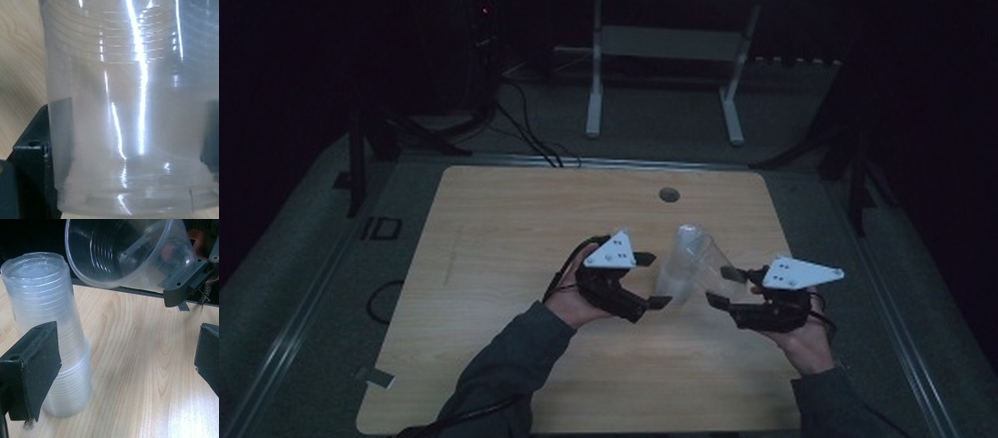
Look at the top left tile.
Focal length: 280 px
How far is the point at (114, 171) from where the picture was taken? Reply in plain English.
About 68 mm from the camera.
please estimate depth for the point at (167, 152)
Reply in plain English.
Somewhere near 68 mm.
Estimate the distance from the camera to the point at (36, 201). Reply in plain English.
Its depth is about 74 mm.
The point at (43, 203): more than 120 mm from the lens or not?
No.
